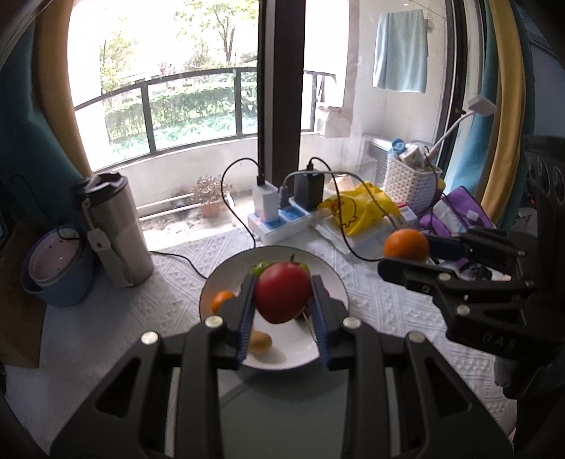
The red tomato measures 32 millimeters across.
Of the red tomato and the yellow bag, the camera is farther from the yellow bag.
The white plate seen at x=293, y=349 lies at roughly 214 millimeters from the camera.
